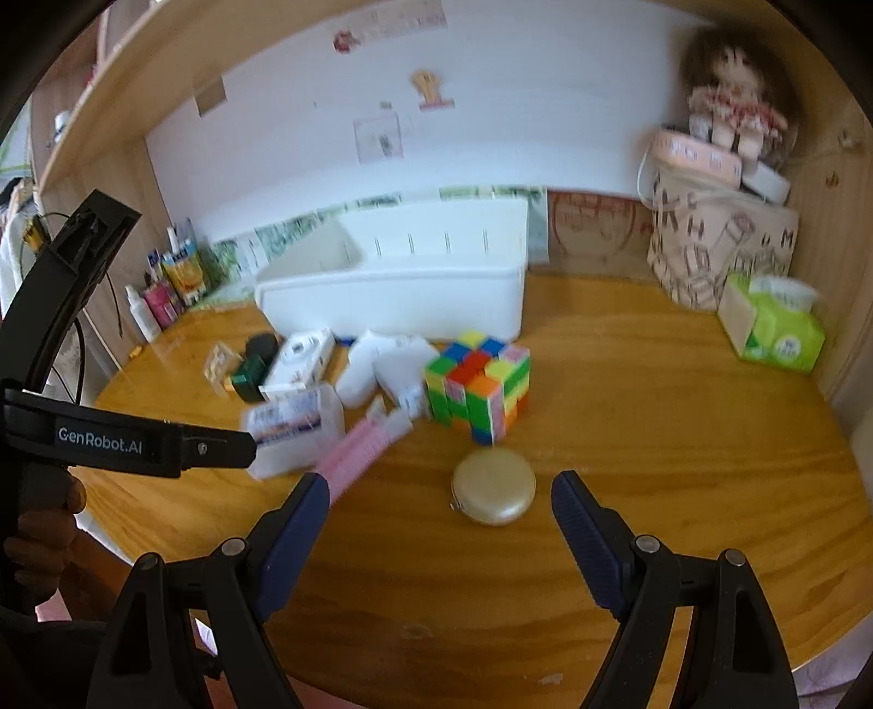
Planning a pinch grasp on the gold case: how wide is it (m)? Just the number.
0.053
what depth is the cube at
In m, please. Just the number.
0.214
